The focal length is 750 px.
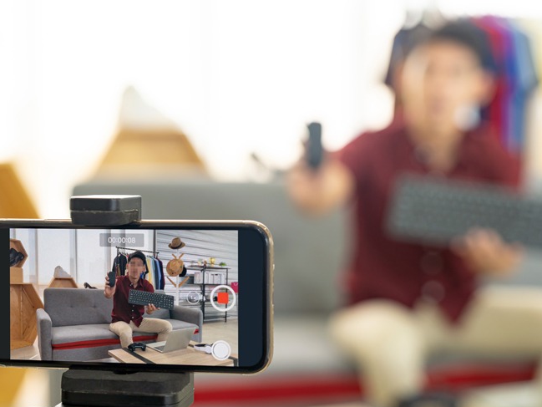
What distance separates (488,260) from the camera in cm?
134

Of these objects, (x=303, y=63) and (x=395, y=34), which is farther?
(x=303, y=63)

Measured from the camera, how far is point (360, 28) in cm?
221

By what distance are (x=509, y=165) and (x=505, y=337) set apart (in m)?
0.34

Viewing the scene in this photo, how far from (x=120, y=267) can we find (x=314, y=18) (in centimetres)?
198

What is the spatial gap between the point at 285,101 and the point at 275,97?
0.03 m

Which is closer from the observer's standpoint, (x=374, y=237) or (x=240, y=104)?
(x=374, y=237)

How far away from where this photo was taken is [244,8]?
2.08m

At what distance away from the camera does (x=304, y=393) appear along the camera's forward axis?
1.23m

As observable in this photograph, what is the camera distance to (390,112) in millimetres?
1928

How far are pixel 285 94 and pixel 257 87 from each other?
0.27 feet

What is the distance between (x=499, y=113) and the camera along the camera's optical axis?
194 centimetres

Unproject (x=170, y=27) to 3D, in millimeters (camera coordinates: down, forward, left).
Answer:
(-468, 1997, 267)

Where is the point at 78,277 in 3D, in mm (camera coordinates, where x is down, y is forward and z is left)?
(25, 257, 66)

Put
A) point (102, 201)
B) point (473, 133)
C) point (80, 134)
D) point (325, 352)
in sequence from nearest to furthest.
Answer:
point (102, 201) < point (325, 352) < point (473, 133) < point (80, 134)

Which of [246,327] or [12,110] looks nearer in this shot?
[246,327]

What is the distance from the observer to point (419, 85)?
1479 mm

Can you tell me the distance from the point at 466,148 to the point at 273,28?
2.69 feet

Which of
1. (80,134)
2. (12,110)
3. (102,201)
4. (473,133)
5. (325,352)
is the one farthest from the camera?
(80,134)

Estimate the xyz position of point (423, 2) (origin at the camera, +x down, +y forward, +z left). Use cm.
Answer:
(-62, 228, -47)

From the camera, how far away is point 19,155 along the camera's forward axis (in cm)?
48

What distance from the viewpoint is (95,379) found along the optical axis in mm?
265

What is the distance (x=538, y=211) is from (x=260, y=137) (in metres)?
0.97
